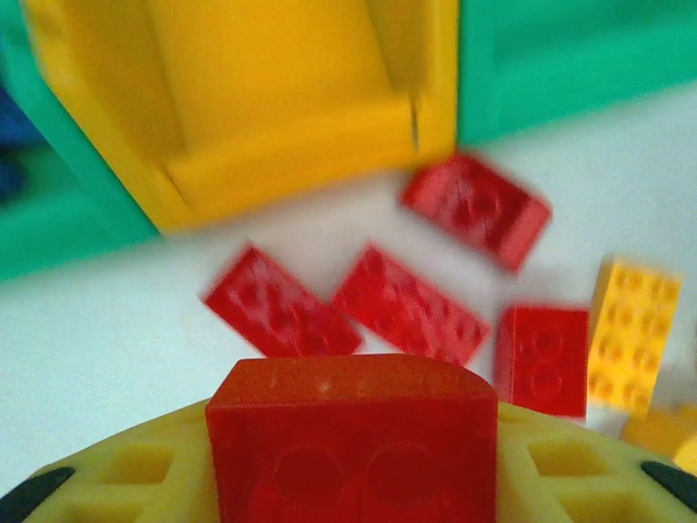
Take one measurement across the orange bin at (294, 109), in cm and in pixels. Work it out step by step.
Real span ≈ 12.7 cm
Opposite edges: (71, 116), (455, 116)
Span in pixels = 455 - 71 = 384 px
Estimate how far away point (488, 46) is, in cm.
14.2
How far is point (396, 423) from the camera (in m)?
0.069
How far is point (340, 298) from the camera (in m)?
0.181
